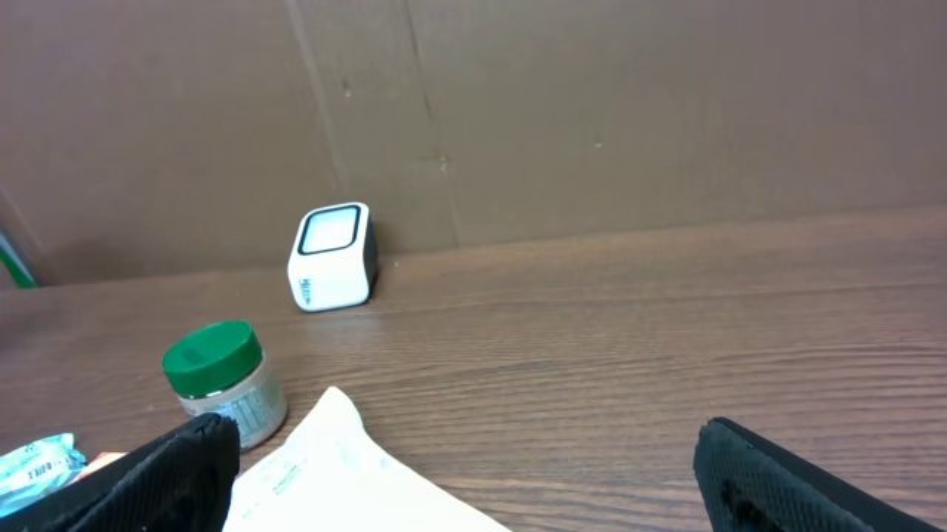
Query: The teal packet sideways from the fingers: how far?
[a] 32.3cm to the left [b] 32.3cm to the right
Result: a
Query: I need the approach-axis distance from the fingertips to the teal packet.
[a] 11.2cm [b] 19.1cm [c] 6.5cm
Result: b
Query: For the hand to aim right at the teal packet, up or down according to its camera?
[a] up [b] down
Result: b
